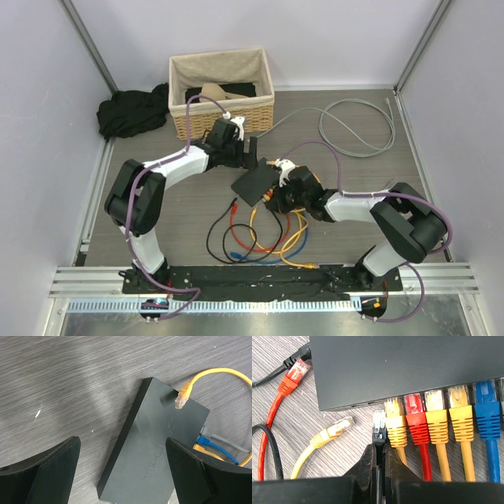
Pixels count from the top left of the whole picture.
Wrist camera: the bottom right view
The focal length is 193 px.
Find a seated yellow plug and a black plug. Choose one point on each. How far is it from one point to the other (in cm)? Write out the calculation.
Seated yellow plug: pixel (395, 418), depth ≈ 13.2 cm
Black plug: pixel (379, 427), depth ≈ 14.2 cm
Difference across the image ≈ 1.3 cm
Depth difference = 14.2 - 13.2 = 1.0 cm
Distance = √(difference across the image² + depth difference²) = √(1.3² + 1.0²) = 1.6 cm
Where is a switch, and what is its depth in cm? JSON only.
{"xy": [425, 353], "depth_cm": 11.4}
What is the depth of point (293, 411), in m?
0.19
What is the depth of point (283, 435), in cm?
20.1
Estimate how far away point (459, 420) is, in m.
0.12
